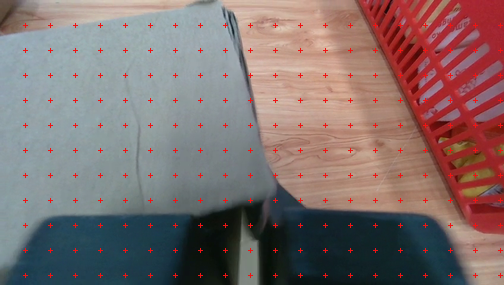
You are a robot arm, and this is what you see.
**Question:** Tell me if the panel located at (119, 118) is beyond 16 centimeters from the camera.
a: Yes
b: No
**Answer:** b

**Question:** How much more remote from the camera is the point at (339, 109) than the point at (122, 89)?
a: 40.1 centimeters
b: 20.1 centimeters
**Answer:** b

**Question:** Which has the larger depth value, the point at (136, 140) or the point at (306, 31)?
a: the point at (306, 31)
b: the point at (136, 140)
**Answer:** a

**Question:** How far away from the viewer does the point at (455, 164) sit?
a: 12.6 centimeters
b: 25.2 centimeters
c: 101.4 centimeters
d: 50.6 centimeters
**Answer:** b

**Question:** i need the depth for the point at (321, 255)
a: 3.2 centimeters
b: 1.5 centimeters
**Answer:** a

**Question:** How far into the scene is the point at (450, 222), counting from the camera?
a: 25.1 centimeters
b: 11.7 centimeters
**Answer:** a

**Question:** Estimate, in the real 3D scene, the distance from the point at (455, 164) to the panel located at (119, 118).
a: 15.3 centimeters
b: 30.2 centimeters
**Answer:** b

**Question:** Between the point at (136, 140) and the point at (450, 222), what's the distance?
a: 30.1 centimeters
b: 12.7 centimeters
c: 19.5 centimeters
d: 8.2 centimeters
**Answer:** a

